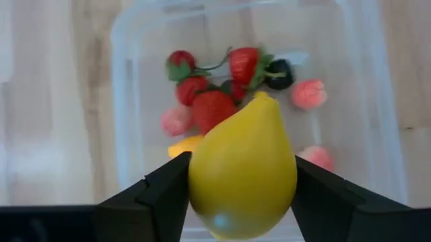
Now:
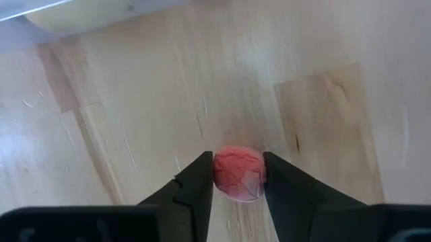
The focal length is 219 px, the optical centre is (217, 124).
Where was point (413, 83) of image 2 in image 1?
out of view
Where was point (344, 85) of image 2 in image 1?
out of view
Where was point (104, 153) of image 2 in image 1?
out of view
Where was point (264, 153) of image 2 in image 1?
on the gripper
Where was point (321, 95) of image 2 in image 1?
out of view
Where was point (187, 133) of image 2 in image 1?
out of view
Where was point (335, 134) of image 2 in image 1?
out of view
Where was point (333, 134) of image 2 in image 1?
out of view
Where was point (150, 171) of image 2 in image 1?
out of view
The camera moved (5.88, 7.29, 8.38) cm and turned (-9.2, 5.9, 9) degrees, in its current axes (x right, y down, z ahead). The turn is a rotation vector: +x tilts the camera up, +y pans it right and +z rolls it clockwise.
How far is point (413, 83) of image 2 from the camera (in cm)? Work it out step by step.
Match in image 1: out of view, so can't triangulate
Estimated depth ≈ 10.5 cm
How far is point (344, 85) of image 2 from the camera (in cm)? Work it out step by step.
Match in image 1: out of view, so can't triangulate
Estimated depth ≈ 10.5 cm
